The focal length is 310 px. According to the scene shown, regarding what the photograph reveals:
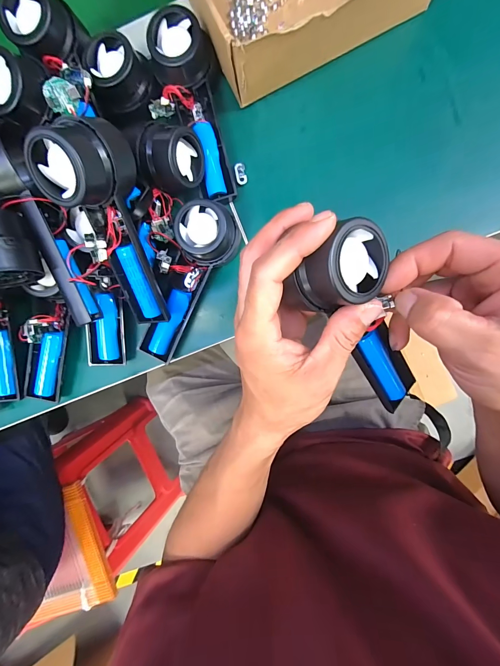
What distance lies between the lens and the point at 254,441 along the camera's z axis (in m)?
0.23

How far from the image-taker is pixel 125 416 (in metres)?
0.89

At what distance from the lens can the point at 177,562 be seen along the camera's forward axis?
29.5 cm

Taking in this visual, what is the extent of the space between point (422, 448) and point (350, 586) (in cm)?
27.3

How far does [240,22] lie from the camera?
0.992ft

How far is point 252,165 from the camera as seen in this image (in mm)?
315

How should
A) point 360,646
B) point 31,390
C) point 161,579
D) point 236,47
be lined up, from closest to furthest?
point 360,646
point 236,47
point 161,579
point 31,390

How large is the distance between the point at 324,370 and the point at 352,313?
0.04m

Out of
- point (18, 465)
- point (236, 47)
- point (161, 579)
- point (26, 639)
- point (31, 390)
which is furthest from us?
point (26, 639)

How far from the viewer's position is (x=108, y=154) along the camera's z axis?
0.21 m

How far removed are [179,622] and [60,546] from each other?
495 millimetres

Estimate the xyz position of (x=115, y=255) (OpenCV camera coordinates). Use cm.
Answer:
(-11.4, -6.6, 25.9)

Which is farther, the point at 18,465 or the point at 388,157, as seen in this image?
the point at 18,465

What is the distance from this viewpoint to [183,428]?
0.50 metres

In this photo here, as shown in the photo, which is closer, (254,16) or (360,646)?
(360,646)

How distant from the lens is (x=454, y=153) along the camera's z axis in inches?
11.80

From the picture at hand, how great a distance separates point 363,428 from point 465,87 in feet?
1.30

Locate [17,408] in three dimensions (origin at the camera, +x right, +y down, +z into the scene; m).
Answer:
(-0.257, 0.083, 0.338)

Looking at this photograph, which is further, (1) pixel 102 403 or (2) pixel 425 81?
(1) pixel 102 403

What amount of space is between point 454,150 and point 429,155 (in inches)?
0.94

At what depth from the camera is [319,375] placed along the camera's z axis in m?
0.19

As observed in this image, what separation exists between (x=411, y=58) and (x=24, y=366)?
0.49 m

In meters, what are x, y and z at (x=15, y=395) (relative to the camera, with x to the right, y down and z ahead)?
(-0.243, 0.065, 0.317)
